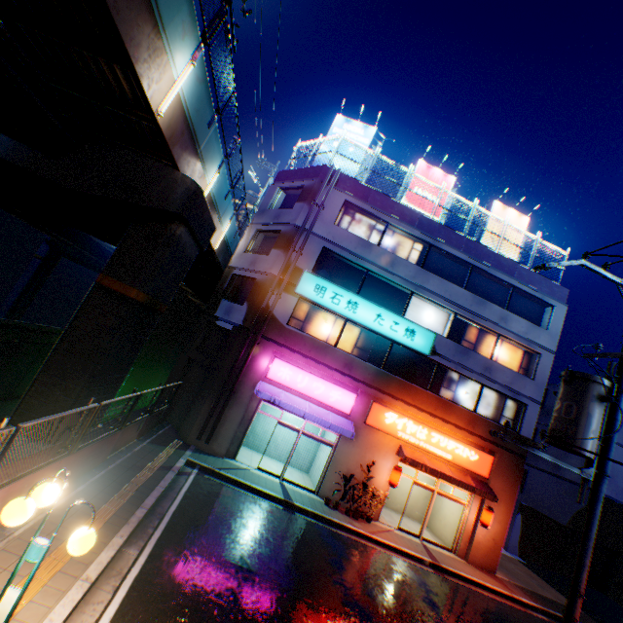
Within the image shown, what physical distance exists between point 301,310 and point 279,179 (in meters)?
8.64

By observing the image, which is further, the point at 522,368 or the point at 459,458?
the point at 522,368

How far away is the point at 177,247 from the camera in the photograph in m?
11.4

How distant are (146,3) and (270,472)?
16388 mm

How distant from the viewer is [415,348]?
1623 cm

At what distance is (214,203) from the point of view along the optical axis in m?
15.1

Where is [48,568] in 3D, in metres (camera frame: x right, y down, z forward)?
(-4.53, 4.41, 5.36)

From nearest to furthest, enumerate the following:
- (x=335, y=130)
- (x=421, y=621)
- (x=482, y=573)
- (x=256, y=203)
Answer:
(x=421, y=621)
(x=482, y=573)
(x=335, y=130)
(x=256, y=203)

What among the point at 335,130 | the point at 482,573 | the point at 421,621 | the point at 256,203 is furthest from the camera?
the point at 256,203

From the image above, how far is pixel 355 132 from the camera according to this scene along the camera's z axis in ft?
63.9

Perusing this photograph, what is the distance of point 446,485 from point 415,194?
1695cm

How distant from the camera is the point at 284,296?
1573 centimetres

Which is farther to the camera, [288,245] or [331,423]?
[288,245]

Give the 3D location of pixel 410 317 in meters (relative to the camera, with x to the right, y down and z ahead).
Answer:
(5.48, 0.35, 17.27)

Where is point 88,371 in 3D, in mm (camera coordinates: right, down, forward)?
(-7077, 1896, 9867)

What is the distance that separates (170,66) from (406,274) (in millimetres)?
13245

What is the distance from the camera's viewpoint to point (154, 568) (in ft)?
21.8

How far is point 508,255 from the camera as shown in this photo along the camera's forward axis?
798 inches

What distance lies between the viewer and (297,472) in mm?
16984

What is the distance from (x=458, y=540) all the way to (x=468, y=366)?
865cm

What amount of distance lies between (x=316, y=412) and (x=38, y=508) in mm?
10420

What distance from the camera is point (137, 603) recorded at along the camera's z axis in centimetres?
571

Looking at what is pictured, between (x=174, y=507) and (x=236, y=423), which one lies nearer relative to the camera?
(x=174, y=507)
